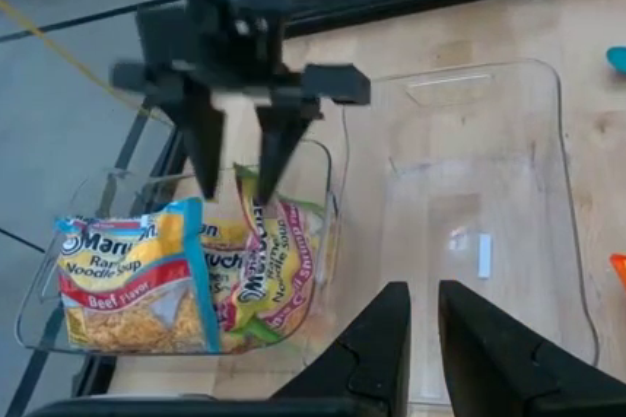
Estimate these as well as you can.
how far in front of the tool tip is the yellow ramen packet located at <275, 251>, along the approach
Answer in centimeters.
21.0 centimeters.
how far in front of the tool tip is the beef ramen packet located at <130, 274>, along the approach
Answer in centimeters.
21.5 centimeters.
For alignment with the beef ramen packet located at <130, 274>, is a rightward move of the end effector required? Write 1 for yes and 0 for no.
0
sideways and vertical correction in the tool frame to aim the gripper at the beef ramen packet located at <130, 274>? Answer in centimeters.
Left 19.2 centimeters; down 10.7 centimeters.
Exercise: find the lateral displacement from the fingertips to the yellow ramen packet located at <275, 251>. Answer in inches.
Left 3.2 inches.
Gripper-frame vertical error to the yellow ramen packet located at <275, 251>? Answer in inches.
Down 3.4 inches.
